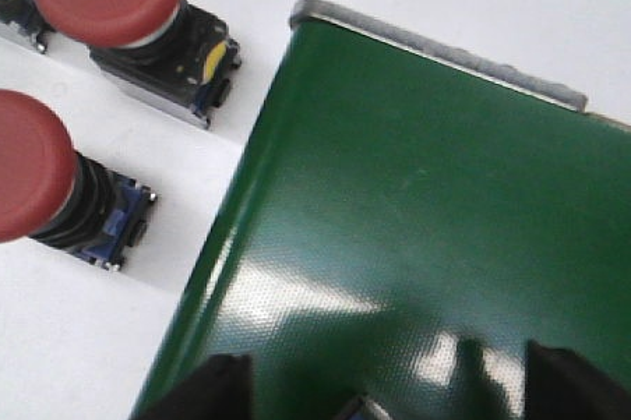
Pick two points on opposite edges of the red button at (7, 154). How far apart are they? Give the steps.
Real size ≈ 3.6 cm
Edges: (7, 91), (7, 240)
Size in the image = 240 − 91 = 149 px
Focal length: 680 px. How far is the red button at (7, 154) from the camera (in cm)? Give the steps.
Depth = focal length × real size ÷ size in the image = 680 × 3.6 ÷ 149 = 16.4 cm
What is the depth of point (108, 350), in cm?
23.4
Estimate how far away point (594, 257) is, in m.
0.17
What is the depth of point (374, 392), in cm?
16.4
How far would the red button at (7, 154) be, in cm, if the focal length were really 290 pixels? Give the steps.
Depth = focal length × real size ÷ size in the image = 290 × 3.6 ÷ 149 = 7.0 cm
